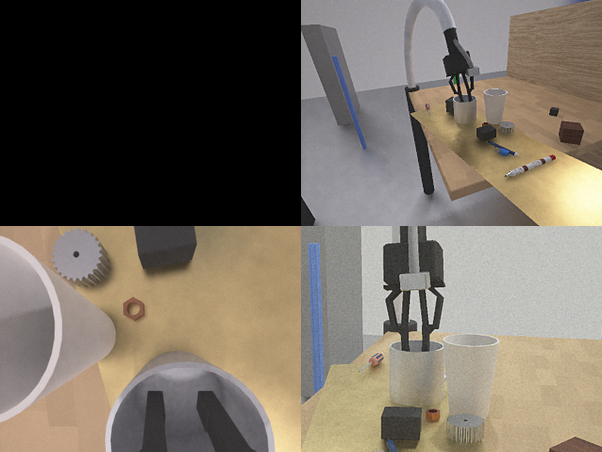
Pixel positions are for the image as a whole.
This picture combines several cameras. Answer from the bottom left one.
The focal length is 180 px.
In the left-right direction, the block is displaced from the claw by 0.6 cm left.
In the left-right direction, the cup near (37, 330) is displaced from the claw by 11.2 cm left.
In the left-right direction, the gear is displaced from the claw by 7.5 cm left.
In the wrist camera image, pointing straight at the gear requires the gripper to move up.
